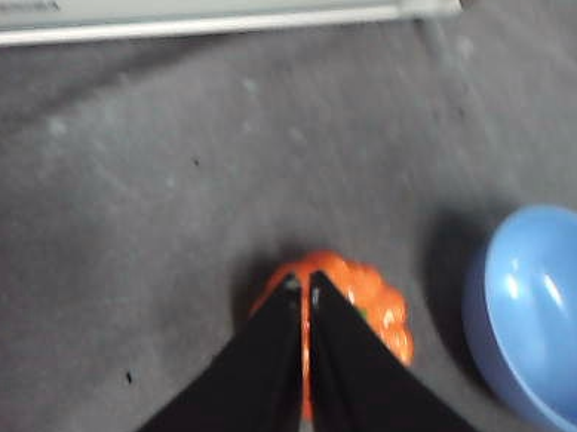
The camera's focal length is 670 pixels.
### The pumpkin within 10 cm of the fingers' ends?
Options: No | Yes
No

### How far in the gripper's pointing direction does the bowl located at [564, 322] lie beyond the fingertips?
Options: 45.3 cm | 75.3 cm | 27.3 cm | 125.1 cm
27.3 cm

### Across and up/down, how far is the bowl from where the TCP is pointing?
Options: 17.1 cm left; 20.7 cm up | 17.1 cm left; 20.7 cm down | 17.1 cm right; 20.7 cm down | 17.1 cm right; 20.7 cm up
17.1 cm right; 20.7 cm down

